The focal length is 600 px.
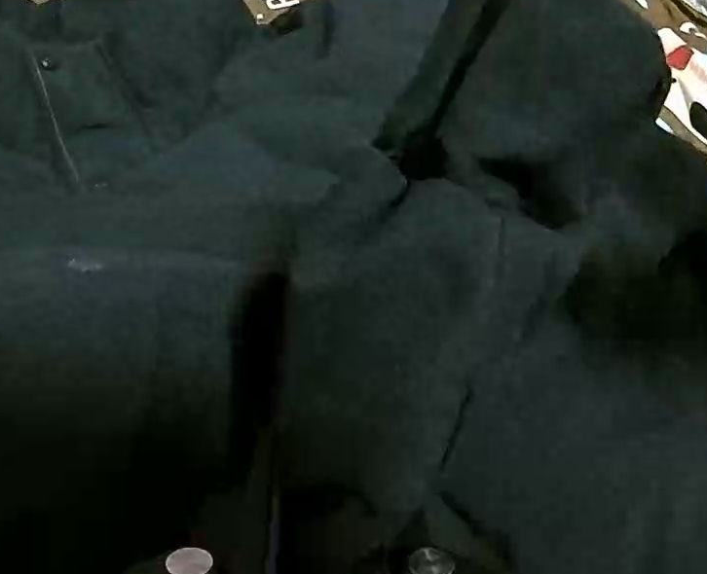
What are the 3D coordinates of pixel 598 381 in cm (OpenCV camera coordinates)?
(7.3, 2.7, 16.5)

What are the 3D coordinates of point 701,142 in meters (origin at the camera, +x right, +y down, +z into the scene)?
(0.316, -0.130, 0.464)

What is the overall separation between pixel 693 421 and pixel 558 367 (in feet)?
0.181

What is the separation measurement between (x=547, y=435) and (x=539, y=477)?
1.3 centimetres

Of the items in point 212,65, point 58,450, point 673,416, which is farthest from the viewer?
point 212,65

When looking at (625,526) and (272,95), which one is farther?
(272,95)

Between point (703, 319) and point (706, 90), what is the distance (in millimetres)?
492

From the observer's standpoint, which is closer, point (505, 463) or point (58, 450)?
point (58, 450)

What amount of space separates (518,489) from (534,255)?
0.068 m

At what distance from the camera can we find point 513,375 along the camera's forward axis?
0.527ft

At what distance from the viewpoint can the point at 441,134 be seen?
0.184m

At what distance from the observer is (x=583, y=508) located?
0.141 m

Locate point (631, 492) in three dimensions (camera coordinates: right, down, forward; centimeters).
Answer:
(7.9, 5.7, 14.9)

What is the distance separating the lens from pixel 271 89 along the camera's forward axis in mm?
298

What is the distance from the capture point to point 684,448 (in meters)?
0.163

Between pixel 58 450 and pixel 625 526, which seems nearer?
pixel 58 450

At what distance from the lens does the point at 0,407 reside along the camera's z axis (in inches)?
4.70

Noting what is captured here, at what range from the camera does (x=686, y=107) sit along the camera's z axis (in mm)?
503

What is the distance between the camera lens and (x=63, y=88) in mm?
293

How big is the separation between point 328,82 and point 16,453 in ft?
0.781

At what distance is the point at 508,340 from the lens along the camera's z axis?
0.164 metres

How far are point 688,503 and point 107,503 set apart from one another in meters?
0.161

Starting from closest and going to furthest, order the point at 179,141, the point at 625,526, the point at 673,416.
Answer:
the point at 625,526 < the point at 673,416 < the point at 179,141
